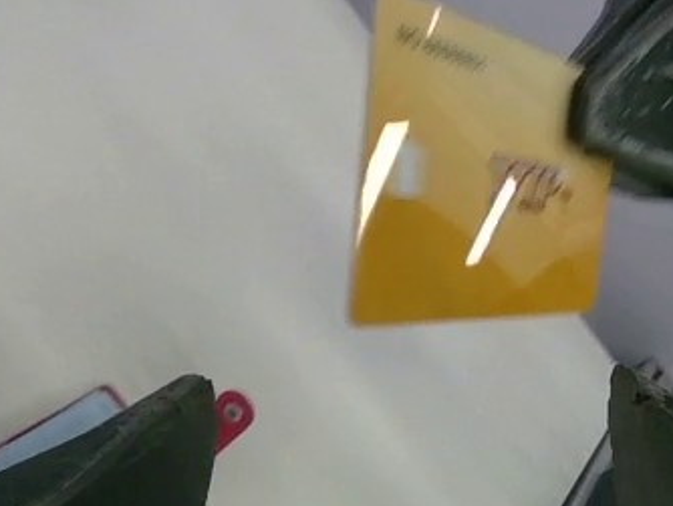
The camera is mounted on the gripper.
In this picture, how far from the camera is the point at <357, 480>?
45.9 cm.

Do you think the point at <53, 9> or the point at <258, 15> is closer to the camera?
The point at <53, 9>.

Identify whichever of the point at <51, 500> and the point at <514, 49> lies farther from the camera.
The point at <514, 49>.

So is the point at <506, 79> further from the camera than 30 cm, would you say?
No.

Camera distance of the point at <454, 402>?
55.8 cm.

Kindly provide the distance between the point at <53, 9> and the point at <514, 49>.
45.5 cm.

